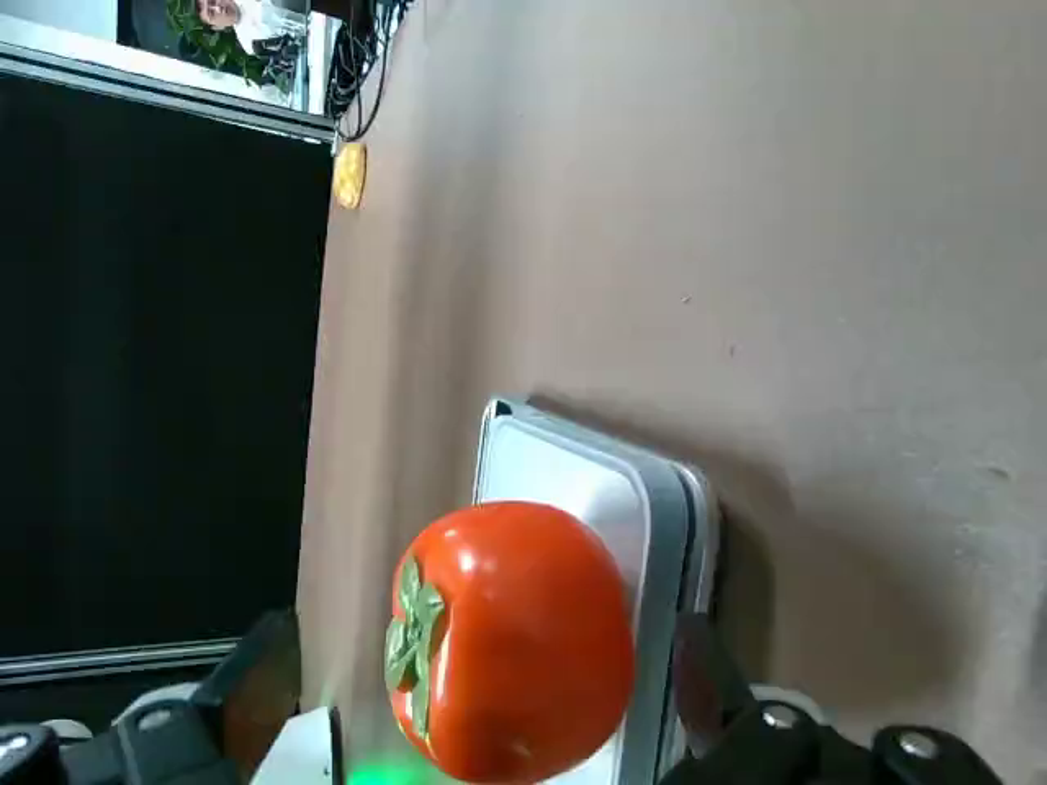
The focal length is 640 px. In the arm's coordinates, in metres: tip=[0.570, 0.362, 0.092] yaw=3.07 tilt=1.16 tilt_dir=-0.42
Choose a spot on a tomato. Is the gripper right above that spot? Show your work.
Tomato: pixel (512, 643)
Going straight down, the gripper lands at: (537, 613)
Gap right in the image ≈ -0.002 m
Gap up in the image ≈ -0.007 m
Image right, in the arm's axes = (cos(yaw), sin(yaw)) = (cos(3.07), sin(3.07)) = (-0.997, 0.072)
Image up, in the arm's axes = (-sin(yaw), cos(yaw)) = (-0.072, -0.997)
Move = gap right · image right + gap up · image up = -0.002 · (-0.997, 0.072) + (-0.007) · (-0.072, -0.997) = (0.002, 0.007) m
Target = tip + move = (0.570, 0.362) + (0.002, 0.007) = (0.572, 0.369) m
Distance to move = √(0.002² + 0.007²) = 0.007 m
Lined up (within 0.02 m)? 0.007 < 0.02, so yes
